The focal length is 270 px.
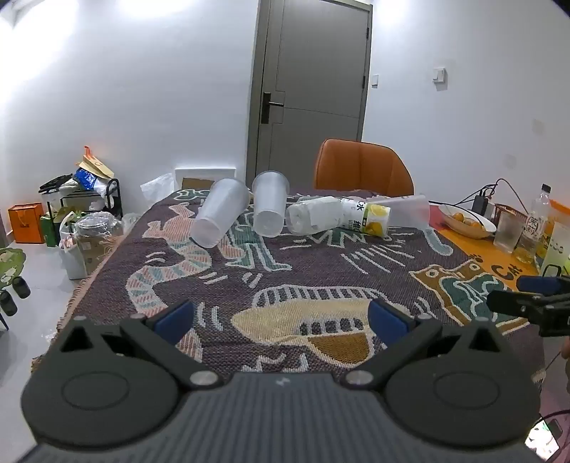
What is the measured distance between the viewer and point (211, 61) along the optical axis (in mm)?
1451

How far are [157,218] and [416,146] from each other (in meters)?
1.36

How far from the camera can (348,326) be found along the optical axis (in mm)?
279

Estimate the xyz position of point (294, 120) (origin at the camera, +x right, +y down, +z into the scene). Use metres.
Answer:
(0.092, -0.824, 1.751)

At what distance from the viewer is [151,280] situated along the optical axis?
318 millimetres

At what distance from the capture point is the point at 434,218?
0.68m

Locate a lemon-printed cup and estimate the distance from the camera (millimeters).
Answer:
(370, 214), 475 millimeters

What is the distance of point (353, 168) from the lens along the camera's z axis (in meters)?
1.02

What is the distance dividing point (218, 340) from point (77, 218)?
1.72 meters

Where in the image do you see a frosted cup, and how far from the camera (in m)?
(221,217), 0.402 m

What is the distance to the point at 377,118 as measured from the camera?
164.8 cm

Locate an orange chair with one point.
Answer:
(361, 167)

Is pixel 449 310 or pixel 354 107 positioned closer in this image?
pixel 449 310

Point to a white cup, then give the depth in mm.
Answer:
[313,214], 438 mm

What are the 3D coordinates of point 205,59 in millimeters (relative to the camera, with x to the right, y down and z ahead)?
(-512, -1194, 1436)

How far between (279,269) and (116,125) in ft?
5.98

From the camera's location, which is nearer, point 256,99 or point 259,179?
point 259,179

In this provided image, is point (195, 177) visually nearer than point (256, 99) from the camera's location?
No

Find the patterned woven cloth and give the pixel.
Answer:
[320, 270]

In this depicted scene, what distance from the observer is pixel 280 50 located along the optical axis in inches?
59.14

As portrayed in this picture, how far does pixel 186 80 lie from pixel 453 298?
1.86 meters

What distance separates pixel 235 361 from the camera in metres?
0.22
